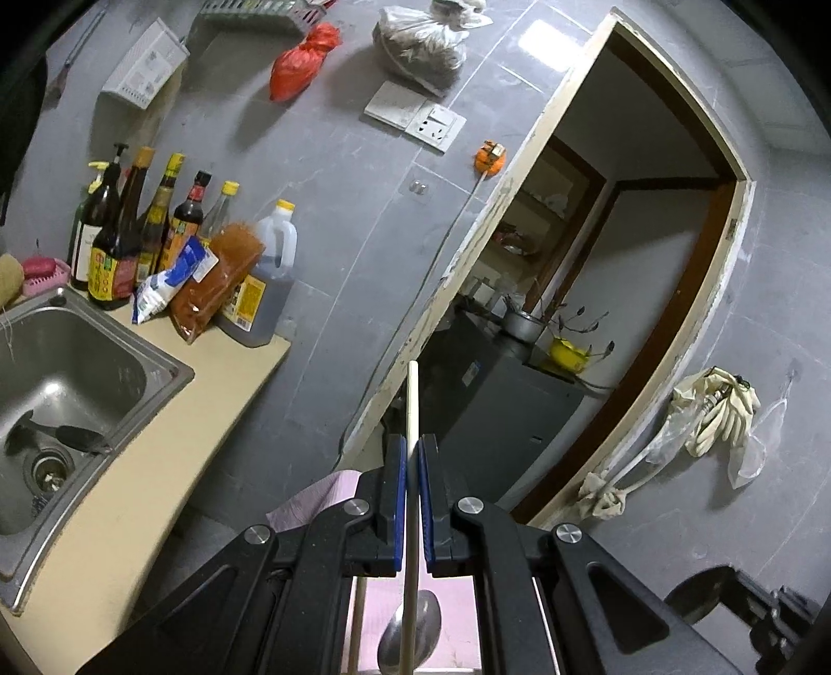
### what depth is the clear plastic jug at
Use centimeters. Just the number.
49.1

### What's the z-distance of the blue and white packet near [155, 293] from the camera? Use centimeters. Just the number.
39.0

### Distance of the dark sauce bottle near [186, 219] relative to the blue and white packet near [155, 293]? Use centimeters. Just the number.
16.2

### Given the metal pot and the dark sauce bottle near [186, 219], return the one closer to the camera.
dark sauce bottle

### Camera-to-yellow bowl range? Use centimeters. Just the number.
124.4

